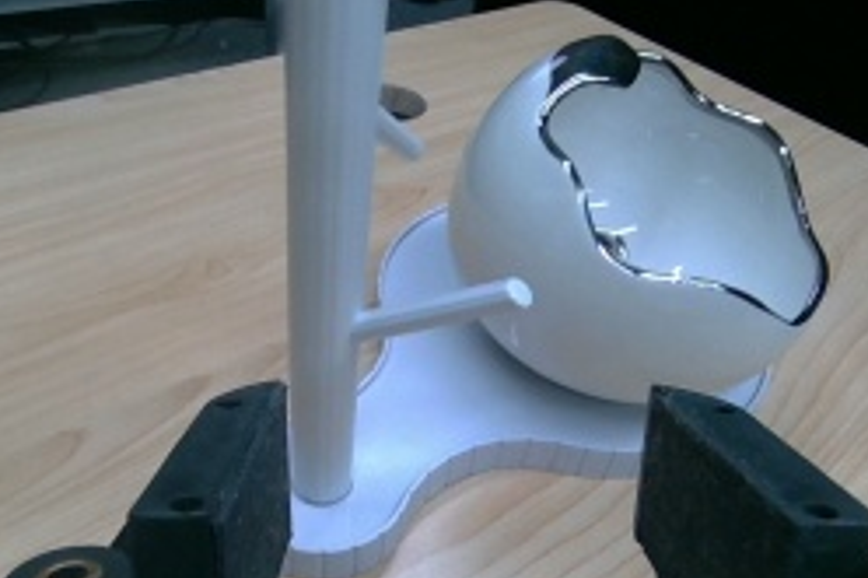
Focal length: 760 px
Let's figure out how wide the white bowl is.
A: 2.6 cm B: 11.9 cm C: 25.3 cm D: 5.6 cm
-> B
